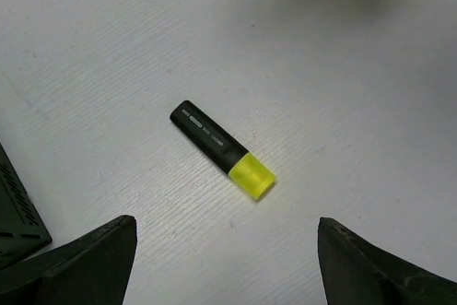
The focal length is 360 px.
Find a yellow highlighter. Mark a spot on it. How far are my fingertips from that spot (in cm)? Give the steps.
Where the fingertips would meet: pixel (225, 225), depth ≈ 14.9 cm
Yellow highlighter: pixel (213, 140), depth ≈ 30.5 cm
Forward = object depth − fingertip depth = 30.5 − 14.9 = 15.6 cm
Right of the fingertips ≈ -1.6 cm
Down from the fingertips ≈ -5.4 cm
Total distance = √(forward² + right² + down²) = √(15.6² + (-1.6)² + (-5.4)²) = 16.6 cm
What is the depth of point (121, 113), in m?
0.32
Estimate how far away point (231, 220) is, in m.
0.31
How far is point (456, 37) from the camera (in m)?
0.34
